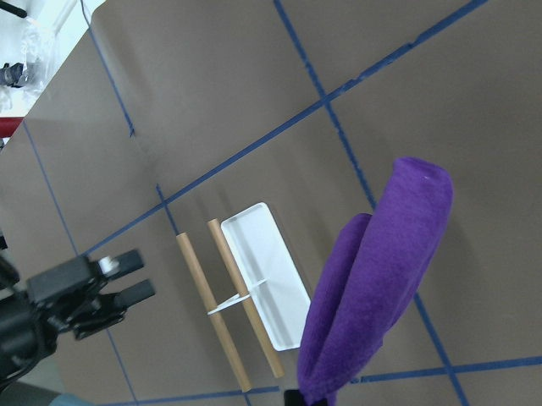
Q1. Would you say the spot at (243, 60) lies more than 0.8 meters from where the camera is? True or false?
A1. false

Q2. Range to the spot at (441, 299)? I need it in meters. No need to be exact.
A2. 0.51 meters from the camera.

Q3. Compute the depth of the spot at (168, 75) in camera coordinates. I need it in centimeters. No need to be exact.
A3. It's about 71 centimeters away.

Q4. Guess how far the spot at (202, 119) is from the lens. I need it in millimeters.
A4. It's roughly 684 millimeters from the lens.

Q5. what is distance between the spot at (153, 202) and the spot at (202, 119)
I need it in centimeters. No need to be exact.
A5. Estimated: 23 centimeters.

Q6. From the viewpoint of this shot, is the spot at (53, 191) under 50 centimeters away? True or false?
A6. false

